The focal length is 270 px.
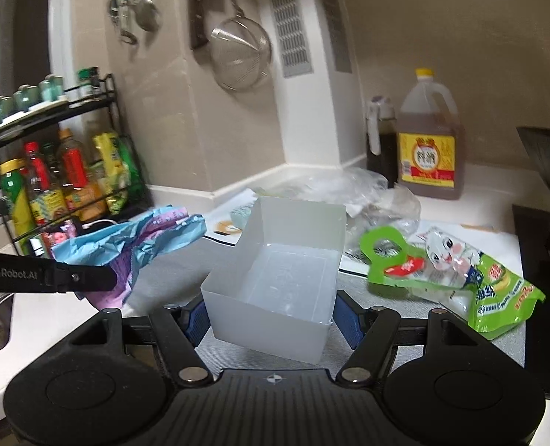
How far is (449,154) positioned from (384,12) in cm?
37.9

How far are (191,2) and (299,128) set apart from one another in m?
0.380

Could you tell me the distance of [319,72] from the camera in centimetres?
52.4

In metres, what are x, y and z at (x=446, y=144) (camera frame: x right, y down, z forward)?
(0.324, -0.151, 0.433)

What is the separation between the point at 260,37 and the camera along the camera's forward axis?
480mm

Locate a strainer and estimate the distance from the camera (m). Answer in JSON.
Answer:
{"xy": [241, 57], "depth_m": 0.482}

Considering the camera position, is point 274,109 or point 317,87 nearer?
point 317,87

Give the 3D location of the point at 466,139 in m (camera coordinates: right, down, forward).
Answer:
(0.427, -0.189, 0.489)

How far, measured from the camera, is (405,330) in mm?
79

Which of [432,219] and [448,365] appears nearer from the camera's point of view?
[448,365]

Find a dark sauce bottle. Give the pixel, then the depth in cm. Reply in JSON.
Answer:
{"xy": [379, 142], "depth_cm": 53.8}

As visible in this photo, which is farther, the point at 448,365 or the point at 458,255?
the point at 458,255

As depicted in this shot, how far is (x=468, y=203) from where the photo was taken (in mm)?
450

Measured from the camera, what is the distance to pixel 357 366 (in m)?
0.059

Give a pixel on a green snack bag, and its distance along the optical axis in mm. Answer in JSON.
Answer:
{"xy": [459, 278], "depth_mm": 206}

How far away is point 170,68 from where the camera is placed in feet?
1.544

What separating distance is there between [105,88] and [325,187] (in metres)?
0.731

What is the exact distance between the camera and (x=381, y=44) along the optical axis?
1.719ft

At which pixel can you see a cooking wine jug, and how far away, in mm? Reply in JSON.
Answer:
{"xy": [427, 145], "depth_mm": 461}

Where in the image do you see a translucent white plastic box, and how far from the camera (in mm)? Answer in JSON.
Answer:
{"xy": [278, 263], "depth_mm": 177}

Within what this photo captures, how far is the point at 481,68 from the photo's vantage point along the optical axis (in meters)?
0.394

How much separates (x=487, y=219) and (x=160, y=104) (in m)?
0.705
